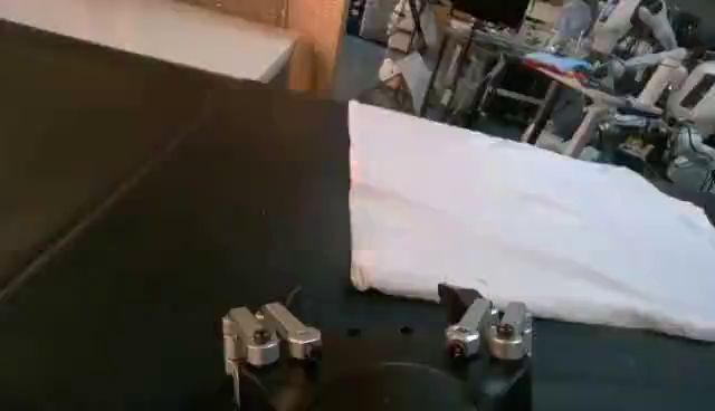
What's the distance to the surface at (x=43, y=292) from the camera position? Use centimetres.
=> 23.3
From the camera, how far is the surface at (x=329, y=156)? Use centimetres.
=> 47.3
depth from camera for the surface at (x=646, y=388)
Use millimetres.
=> 292
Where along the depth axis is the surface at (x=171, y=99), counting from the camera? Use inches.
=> 19.3
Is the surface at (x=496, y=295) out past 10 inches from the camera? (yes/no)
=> Yes
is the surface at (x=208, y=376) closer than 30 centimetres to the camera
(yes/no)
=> Yes
